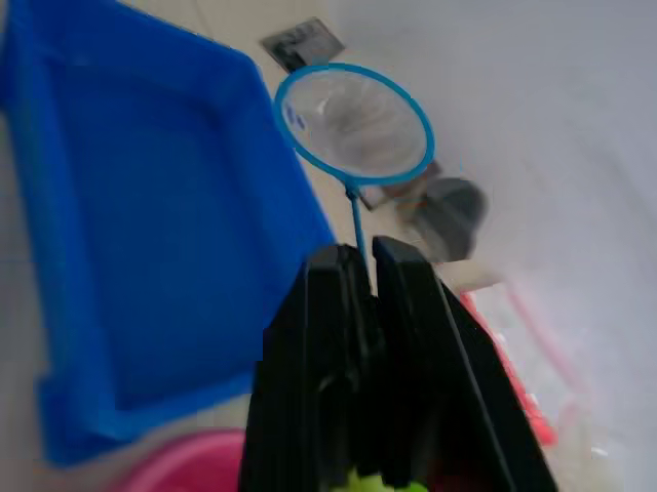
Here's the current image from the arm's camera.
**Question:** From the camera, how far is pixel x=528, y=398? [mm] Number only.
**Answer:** 515

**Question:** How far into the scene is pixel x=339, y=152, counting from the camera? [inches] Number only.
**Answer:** 6.9

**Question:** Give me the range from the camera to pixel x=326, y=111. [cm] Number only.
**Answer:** 19.4

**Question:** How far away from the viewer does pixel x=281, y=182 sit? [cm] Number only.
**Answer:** 35.2

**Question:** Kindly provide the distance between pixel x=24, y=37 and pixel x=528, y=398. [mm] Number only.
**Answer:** 617

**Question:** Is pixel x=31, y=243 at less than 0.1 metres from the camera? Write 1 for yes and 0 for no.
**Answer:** 0

